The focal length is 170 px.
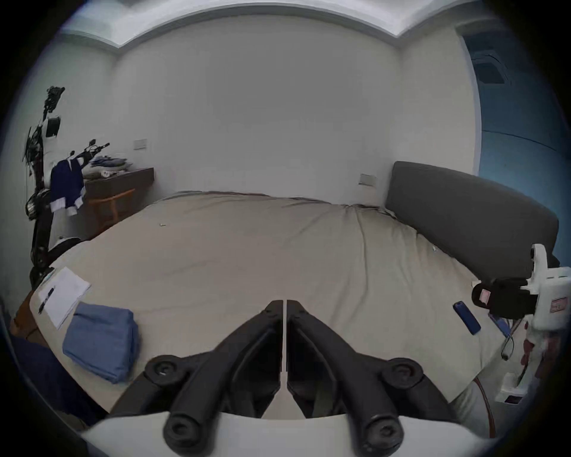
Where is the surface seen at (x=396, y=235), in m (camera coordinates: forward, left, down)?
(0.890, -0.677, 0.036)

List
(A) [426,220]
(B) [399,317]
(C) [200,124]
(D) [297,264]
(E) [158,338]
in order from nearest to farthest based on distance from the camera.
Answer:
(E) [158,338] → (B) [399,317] → (D) [297,264] → (A) [426,220] → (C) [200,124]

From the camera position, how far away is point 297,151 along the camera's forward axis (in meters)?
1.283

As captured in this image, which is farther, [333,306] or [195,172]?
[195,172]

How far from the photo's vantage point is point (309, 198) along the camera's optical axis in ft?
4.761

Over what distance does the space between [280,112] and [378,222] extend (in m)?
1.128

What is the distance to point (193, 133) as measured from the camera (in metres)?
1.151

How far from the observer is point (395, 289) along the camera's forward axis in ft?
1.498

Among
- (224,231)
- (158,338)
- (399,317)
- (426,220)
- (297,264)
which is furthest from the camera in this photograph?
(426,220)

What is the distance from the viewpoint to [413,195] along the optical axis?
1.064m

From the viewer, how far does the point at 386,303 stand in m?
0.401

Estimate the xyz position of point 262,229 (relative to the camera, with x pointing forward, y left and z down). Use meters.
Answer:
(0.779, 0.108, 0.001)

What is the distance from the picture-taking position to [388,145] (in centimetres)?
125.7

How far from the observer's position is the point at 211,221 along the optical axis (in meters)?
0.801

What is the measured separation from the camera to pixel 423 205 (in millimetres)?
953

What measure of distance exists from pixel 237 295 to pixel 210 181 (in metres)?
1.226

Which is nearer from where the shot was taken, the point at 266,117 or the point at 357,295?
the point at 357,295

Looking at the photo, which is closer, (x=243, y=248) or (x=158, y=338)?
(x=158, y=338)

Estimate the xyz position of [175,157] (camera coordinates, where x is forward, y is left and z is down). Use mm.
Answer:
(1216, 980, -640)

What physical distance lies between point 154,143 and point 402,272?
2.027 meters

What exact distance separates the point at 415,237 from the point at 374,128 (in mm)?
996

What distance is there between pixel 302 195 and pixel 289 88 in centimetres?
92.8

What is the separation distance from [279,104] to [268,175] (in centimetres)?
60.5
